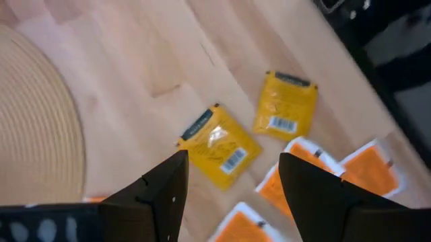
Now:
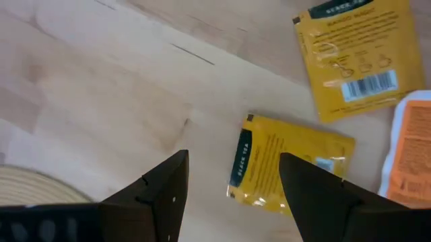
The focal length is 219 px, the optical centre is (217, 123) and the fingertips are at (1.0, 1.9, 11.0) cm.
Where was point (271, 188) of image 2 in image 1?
[205, 151]
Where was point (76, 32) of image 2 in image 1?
out of view
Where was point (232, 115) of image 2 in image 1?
[206, 99]
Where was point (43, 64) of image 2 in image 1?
out of view
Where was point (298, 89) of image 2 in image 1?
[250, 106]
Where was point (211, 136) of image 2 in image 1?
[187, 102]
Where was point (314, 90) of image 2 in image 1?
[258, 111]
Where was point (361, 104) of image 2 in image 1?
[275, 131]
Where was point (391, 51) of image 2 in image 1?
[300, 113]
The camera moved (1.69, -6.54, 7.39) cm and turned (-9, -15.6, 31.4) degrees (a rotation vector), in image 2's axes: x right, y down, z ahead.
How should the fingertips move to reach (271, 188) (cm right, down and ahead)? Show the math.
Same point in image 1: (205, 151)
Lens distortion: small
With the camera's turn undone = (205, 151) rotated by (9, 15.6, -31.4) degrees = (270, 104)
Disparity in y = 104 - 188 = -84 px
Pixels from centre = 104 - 123 = -19 px
Depth = (focal length · move down - pixels from centre · move ahead) / disparity = (219 · (-6.54) - (-19) · 7.39) / (-84) = (-1432.26 - (-140.41)) / (-84) = -1291.85 / (-84) = 15.4 cm
Right of the camera = (x - centre x) · depth / focal length = (271 - 217) · 15.4 / 219 = 3.8 cm
Down from the camera = (y - centre y) · depth / focal length = (188 - 123) · 15.4 / 219 = 4.6 cm
From the fingertips = (right, down, depth) - fingertips = (3.8, 4.6, 15.4) - (1.0, 1.9, 11.0) = (2.8, 2.7, 4.4) cm
If I closed now, would that point be between the fingertips? no
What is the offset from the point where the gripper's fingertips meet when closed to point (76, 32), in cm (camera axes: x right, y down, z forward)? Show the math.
Same point in image 1: out of view, so can't triangulate
Depth ≈ 17.4 cm
Right of the camera ≈ -11.4 cm
Down from the camera ≈ -7.3 cm
From the fingertips = (right, down, depth) - fingertips = (-11.4, -7.3, 17.4) - (1.0, 1.9, 11.0) = (-12.4, -9.2, 6.4) cm
If I closed now, would that point be between the fingertips? no
